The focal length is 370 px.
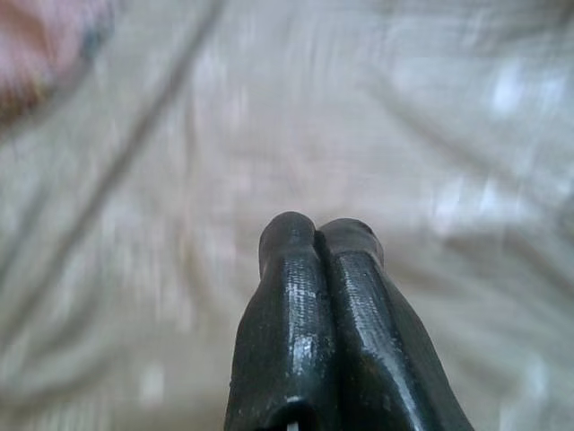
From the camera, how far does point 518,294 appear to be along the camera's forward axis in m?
0.346

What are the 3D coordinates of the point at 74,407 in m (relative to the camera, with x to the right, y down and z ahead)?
(-0.185, 0.165, 0.309)

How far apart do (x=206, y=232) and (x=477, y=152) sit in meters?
0.340

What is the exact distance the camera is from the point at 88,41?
0.570 metres

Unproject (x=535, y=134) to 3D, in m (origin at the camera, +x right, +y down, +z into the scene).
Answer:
(0.313, -0.104, 0.452)

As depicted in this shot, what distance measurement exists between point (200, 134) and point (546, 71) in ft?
1.685

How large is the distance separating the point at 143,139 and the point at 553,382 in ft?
1.693

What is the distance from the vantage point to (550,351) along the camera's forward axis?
0.317 m

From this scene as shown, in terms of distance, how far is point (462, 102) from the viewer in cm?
49.7

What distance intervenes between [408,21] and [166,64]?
0.408m

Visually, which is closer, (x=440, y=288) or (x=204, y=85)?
(x=440, y=288)

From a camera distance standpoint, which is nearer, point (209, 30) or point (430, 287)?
point (430, 287)

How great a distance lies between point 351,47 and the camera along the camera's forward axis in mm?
577

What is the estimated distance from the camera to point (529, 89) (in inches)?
19.96

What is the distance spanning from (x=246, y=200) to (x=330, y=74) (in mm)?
257

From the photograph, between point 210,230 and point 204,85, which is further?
point 204,85

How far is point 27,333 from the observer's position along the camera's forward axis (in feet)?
1.124

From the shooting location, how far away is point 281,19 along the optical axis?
0.622 meters

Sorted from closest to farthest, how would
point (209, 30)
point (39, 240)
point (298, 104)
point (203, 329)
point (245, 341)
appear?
1. point (245, 341)
2. point (203, 329)
3. point (39, 240)
4. point (298, 104)
5. point (209, 30)

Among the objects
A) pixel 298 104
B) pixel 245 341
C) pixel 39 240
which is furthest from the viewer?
pixel 298 104

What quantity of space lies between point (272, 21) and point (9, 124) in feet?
1.412

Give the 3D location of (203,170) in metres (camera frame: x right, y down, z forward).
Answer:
(-0.107, -0.057, 0.450)

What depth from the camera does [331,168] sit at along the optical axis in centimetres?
44.4
